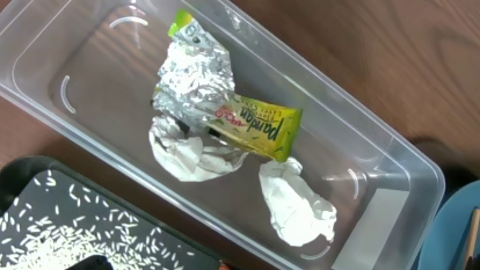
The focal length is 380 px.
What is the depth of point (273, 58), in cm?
29.0
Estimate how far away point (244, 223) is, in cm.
34.5
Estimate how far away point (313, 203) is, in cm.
33.2
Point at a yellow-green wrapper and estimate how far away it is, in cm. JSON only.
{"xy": [251, 123], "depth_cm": 32.0}
